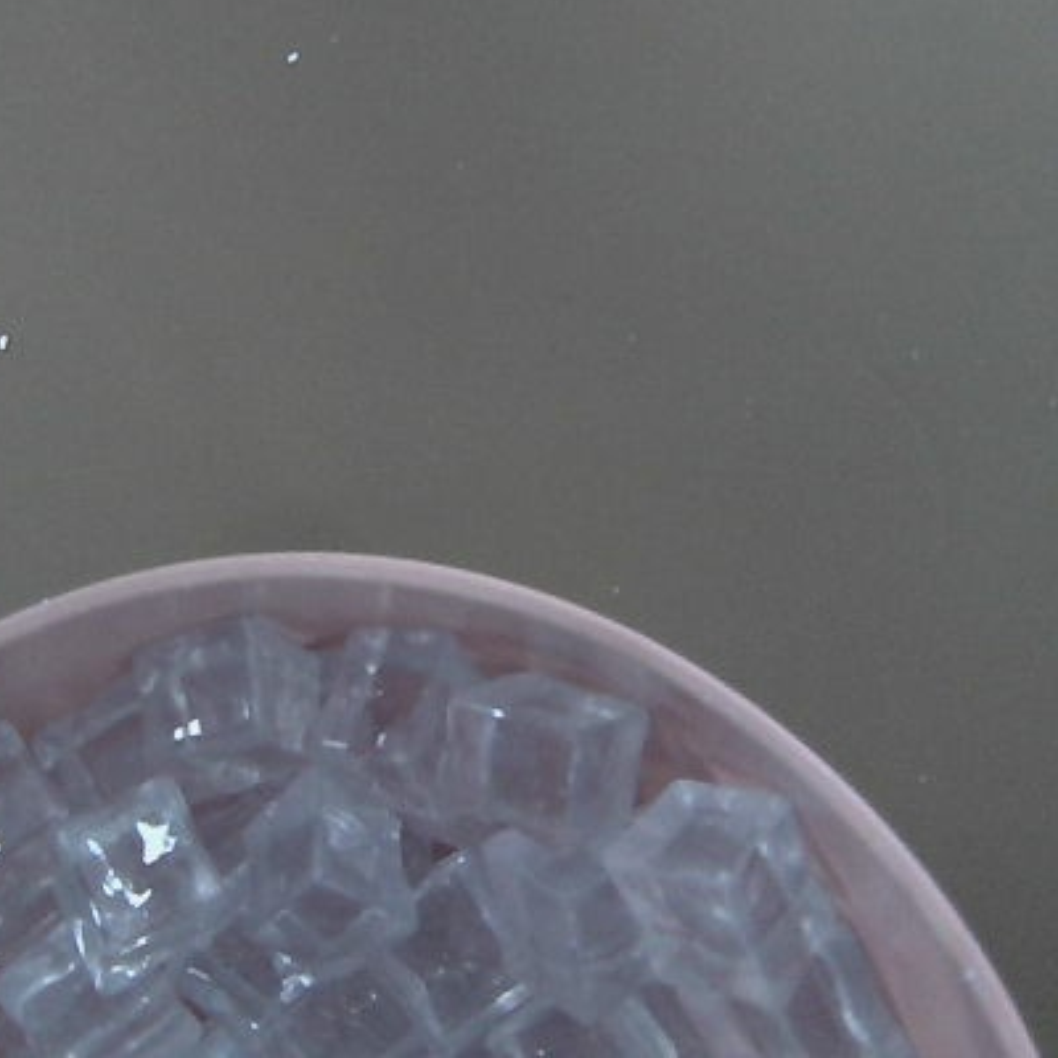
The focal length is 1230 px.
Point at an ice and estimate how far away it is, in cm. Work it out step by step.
Position in the image: (543, 752)
Opposite edges: (447, 731), (635, 785)
Size in pixels = sqrt((635 - 447)**2 + (785 - 731)**2) = 196 px
True size ~ 2.9 cm
Depth = focal length * true size / size in pixels = 1230 * 2.9 / 196 = 18.2 cm
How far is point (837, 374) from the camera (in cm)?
26.6
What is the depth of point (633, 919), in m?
0.178
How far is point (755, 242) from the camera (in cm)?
27.3
